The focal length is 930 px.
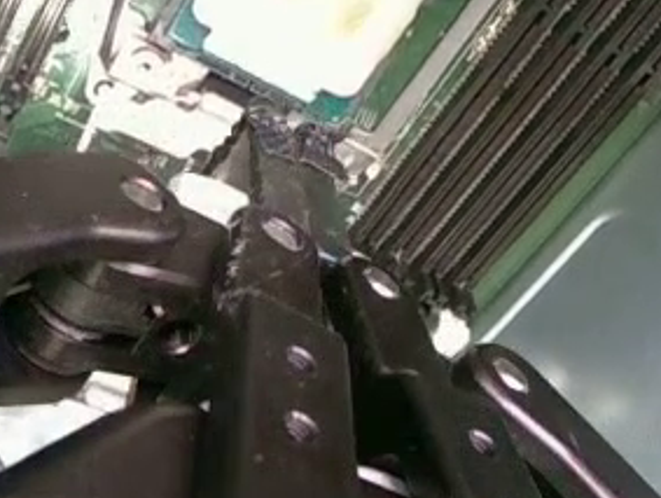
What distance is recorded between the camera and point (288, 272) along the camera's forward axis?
11.7 centimetres

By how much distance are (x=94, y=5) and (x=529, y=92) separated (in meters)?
0.101

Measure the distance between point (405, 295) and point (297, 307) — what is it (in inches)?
1.05

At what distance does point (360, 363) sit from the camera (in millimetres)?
112

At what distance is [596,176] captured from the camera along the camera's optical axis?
23.8 centimetres

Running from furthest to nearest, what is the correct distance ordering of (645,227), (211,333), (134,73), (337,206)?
(645,227) → (134,73) → (337,206) → (211,333)

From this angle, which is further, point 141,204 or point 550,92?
point 550,92

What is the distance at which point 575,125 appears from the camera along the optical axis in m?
0.230

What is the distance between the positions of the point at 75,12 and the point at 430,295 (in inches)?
4.39

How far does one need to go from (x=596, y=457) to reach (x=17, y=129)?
6.12 inches

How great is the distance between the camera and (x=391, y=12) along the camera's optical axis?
0.201 m

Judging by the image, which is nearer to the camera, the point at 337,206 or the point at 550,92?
the point at 337,206

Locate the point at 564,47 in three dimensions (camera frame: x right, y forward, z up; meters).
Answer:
(0.052, 0.215, 0.045)

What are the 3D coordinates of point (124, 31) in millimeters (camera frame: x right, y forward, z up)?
(-46, 203, 49)

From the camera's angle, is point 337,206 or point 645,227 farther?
point 645,227

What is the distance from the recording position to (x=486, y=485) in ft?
0.299

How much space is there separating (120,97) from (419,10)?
2.71 inches

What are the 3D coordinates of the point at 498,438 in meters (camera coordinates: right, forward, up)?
(0.017, 0.102, -0.020)

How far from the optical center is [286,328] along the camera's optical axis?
98mm

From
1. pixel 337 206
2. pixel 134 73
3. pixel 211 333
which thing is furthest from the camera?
pixel 134 73

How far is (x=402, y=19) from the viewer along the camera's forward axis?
202 millimetres

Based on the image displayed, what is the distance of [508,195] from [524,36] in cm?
4.3

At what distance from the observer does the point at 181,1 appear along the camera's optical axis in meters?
0.198
